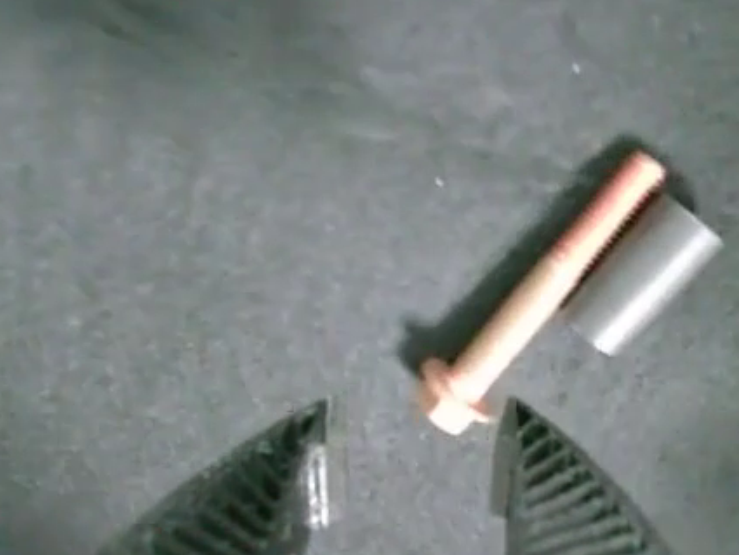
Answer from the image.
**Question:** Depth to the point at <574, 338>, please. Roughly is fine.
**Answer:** around 182 mm

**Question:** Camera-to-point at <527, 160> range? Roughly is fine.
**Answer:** around 167 mm

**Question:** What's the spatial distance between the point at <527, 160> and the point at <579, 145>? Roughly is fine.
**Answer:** around 11 mm

